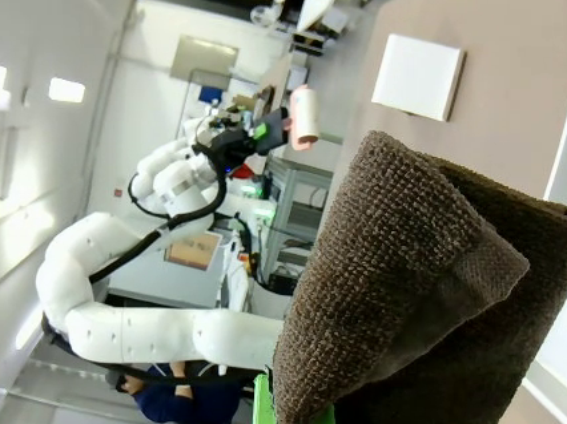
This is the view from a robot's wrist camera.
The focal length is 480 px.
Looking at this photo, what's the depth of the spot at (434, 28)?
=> 2.4 ft.
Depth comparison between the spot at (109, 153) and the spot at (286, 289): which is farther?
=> The spot at (109, 153).
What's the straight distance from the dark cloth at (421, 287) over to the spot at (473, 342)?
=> 0.1 ft.
